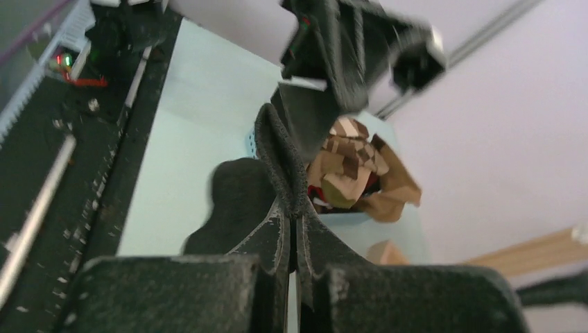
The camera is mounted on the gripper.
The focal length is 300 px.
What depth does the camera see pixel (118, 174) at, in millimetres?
About 428 mm from the camera.
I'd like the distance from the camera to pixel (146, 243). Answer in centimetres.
Pixel (146, 243) sits about 40.4 cm away.
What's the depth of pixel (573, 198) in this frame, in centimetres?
I'd estimate 57.0 cm.
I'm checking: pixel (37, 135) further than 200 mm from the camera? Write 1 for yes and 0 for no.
1
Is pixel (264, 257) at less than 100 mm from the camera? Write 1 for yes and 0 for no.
1
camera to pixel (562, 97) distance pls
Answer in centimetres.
63.0 cm, roughly.
